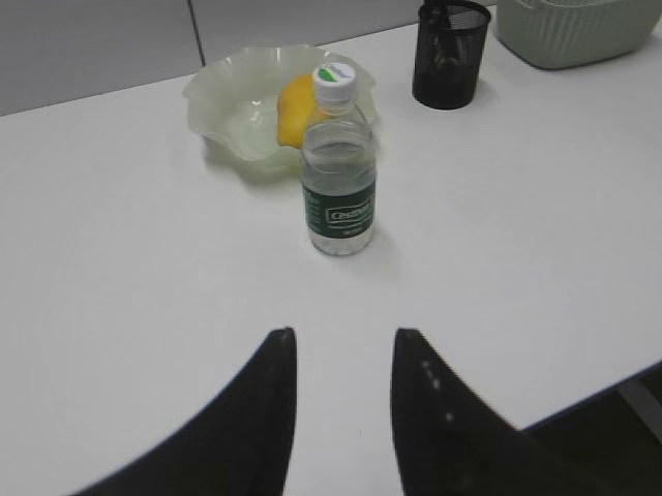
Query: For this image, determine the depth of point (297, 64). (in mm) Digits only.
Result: 619
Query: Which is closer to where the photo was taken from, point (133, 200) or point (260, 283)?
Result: point (260, 283)
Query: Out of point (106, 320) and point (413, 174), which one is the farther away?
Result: point (413, 174)
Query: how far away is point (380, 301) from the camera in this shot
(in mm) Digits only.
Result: 422
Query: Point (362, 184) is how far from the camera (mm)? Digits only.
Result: 402
